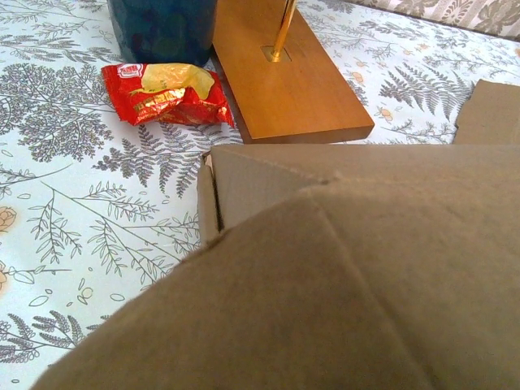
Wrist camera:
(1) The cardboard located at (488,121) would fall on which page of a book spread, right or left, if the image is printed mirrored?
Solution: left
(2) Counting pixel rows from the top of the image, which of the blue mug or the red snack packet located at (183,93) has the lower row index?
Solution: the blue mug
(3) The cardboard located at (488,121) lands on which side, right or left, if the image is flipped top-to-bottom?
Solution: right
